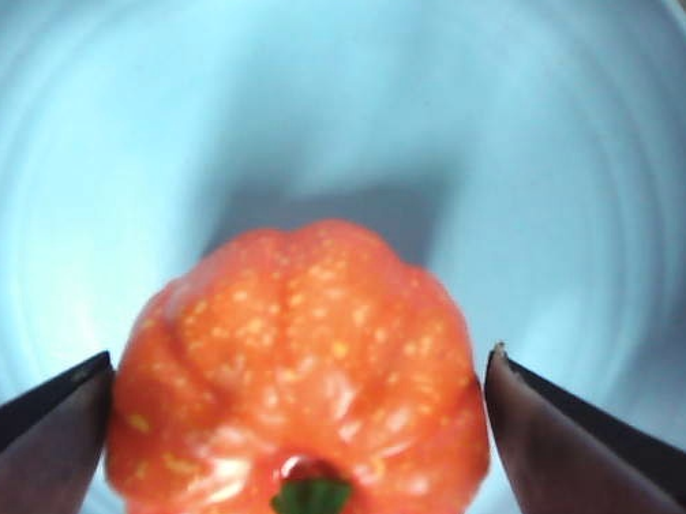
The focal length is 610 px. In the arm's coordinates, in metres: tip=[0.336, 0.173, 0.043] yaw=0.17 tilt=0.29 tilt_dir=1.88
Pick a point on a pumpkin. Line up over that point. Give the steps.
Pumpkin: at (297, 386)
Where the gripper would land: (300, 367)
Error right in the image ≈ 0.001 m
Error up in the image ≈ 0.004 m
Image right, in the arm's axes = (cos(yaw), sin(yaw)) = (cos(0.17), sin(0.17)) = (0.986, 0.169)
Image up, in the arm's axes = (-sin(yaw), cos(yaw)) = (-0.169, 0.986)
Move = error right * image right + error up * image up = 0.001 * (0.986, 0.169) + 0.004 * (-0.169, 0.986) = (0.000, 0.004) m
Target = tip + move = (0.336, 0.173) + (0.000, 0.004) = (0.336, 0.177) m
Distance to move = sqrt(0.000^2 + 0.004^2) = 0.004 m
Lined up to begin with (within 0.02 m)? 0.004 < 0.02, so yes
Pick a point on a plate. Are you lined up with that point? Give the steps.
Plate: at (59, 128)
Where the gripper would land: (300, 367)
Error right in the image ≈ -0.061 m
Error up in the image ≈ 0.053 m
Image right, in the arm's axes = (cos(yaw), sin(yaw)) = (cos(0.17), sin(0.17)) = (0.986, 0.169)
Image up, in the arm's axes = (-sin(yaw), cos(yaw)) = (-0.169, 0.986)
Move = error right * image right + error up * image up = -0.061 * (0.986, 0.169) + 0.053 * (-0.169, 0.986) = (-0.069, 0.042) m
Target = tip + move = (0.336, 0.173) + (-0.069, 0.042) = (0.267, 0.215) m
Distance to move = sqrt((-0.069)^2 + 0.042^2) = 0.081 m
Lined up (within 0.02 m)? 0.081 >= 0.02, so no
